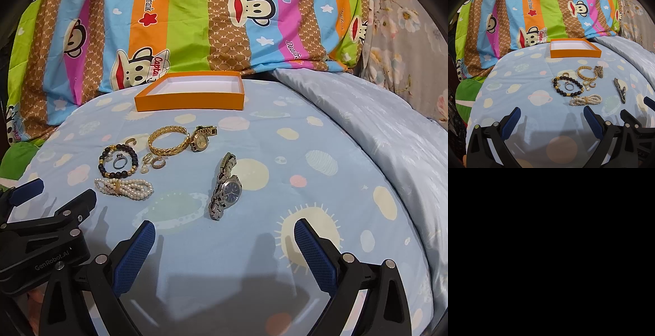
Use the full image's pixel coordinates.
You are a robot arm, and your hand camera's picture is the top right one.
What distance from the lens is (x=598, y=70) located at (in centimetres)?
19.8

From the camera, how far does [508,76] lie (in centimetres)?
23.6

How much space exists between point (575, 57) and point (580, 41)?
0.227 m

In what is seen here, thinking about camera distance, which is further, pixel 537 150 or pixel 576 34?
pixel 576 34

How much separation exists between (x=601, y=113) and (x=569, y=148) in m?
0.085

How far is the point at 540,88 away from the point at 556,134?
11.0 centimetres

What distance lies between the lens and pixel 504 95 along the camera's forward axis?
0.583 ft

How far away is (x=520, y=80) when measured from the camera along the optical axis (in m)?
0.211

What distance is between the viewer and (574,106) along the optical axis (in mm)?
142

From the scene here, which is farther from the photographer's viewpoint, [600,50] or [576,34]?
[576,34]

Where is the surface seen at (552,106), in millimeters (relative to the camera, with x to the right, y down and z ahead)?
(3, 43, 147)

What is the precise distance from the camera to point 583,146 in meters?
0.086

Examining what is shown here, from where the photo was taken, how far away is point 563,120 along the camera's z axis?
12.5 cm

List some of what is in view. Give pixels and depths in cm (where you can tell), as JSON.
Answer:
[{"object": "small earrings", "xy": [589, 84], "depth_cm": 17.1}, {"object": "black bead bracelet", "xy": [567, 86]}, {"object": "pearl bracelet", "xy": [586, 100]}]

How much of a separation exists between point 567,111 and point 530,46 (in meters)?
0.467

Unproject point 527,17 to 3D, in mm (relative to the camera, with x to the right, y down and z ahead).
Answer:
(-160, -455, 382)

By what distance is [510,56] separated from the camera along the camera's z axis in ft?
1.190

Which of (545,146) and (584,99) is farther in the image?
(584,99)
